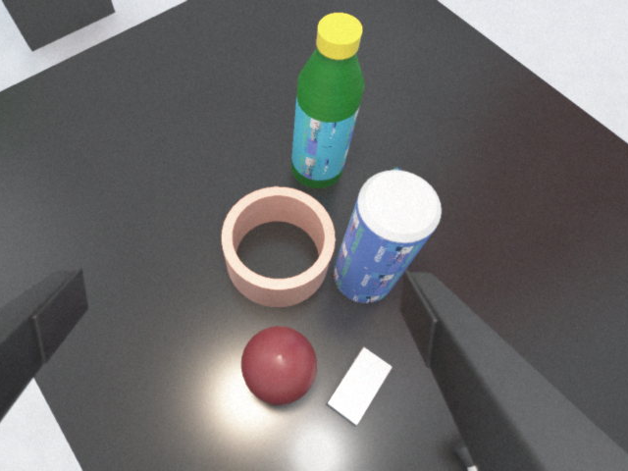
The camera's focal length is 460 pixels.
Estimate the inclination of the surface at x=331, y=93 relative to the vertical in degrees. 21 degrees.
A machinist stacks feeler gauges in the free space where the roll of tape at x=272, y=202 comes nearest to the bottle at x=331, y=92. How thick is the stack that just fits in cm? 3.6 centimeters.
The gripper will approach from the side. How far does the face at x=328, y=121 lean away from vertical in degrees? 0 degrees.
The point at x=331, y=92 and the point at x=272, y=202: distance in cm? 10.9 centimeters.
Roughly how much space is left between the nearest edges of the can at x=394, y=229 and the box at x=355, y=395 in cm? 3.9 centimeters.
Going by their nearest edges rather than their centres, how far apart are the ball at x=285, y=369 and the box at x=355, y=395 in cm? 1.9 centimeters.
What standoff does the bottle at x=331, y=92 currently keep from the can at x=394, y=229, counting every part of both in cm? 7.0 centimeters.
